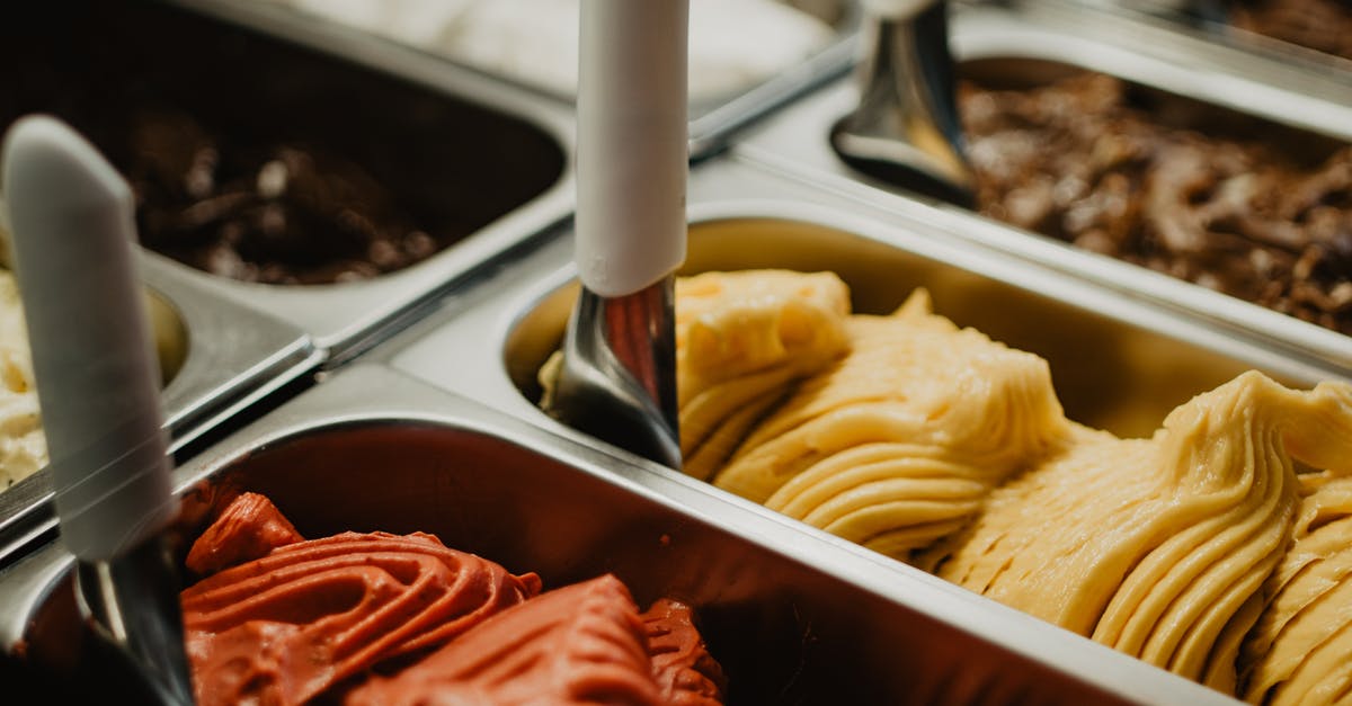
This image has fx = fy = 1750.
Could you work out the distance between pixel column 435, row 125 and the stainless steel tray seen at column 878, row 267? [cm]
It comes to 18 centimetres.
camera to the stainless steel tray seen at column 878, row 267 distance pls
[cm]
About 50 centimetres from the camera.
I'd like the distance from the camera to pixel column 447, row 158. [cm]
Approximately 61 centimetres.
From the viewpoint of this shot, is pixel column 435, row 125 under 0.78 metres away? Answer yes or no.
Yes
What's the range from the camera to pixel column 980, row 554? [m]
About 0.40 metres.
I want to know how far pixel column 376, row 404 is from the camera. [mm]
Close to 412 millimetres.
